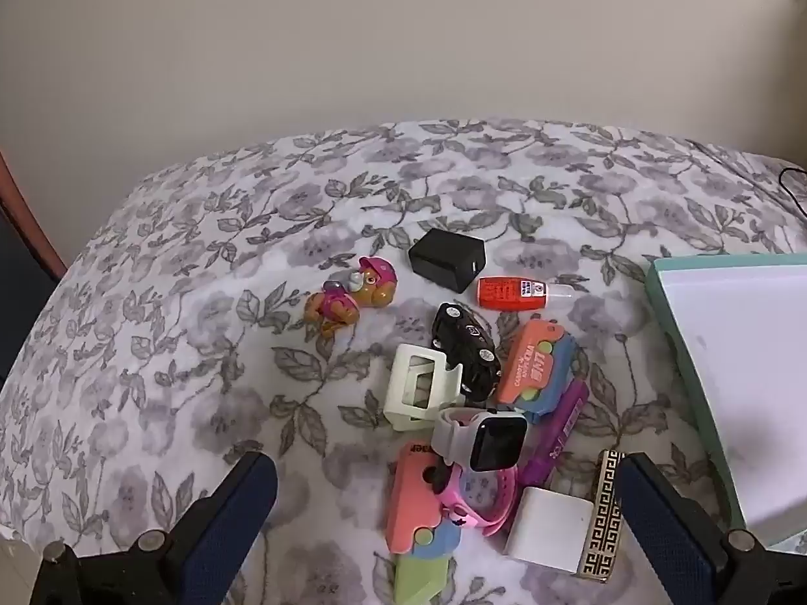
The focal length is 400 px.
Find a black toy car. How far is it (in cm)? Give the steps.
Position in the image: (464, 349)
Opposite edges: (447, 364), (492, 336)
Apparent span = √((492 − 447)² + (364 − 336)²) = 53 px
Real span ≈ 3.6 cm
Depth = focal length × real span ÷ apparent span = 400 × 3.6 ÷ 53 = 27.2 cm
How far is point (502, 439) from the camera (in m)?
0.212
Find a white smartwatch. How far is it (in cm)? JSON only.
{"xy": [487, 440], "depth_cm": 20.7}
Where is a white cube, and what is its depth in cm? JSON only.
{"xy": [549, 529], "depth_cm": 19.4}
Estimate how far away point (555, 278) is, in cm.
32.5
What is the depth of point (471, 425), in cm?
20.4
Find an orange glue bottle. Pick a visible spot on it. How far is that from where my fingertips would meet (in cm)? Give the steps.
Where the fingertips would meet: at (443, 445), depth ≈ 13.1 cm
Orange glue bottle: at (510, 291), depth ≈ 30.0 cm
Ahead = object depth − fingertip depth = 30.0 − 13.1 = 16.9 cm
Right of the fingertips ≈ 5.1 cm
Down from the fingertips ≈ -7.3 cm
Straight-line distance = √(ahead² + right² + down²) = √(16.9² + 5.1² + (-7.3)²) = 19.1 cm
